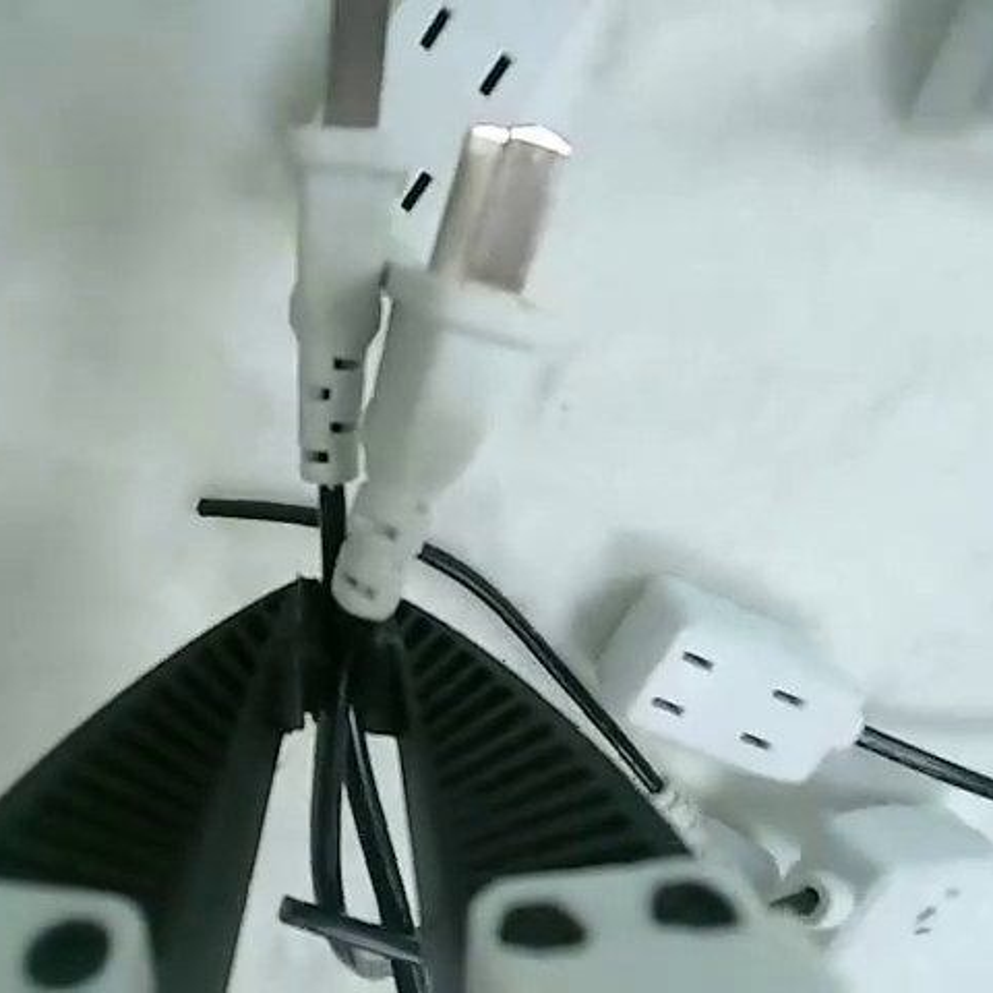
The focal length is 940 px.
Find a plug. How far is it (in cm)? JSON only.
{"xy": [698, 671], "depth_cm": 18.8}
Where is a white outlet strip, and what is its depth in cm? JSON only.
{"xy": [468, 61], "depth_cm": 16.5}
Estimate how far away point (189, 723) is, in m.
0.102
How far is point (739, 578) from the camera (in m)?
0.202
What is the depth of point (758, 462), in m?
0.193
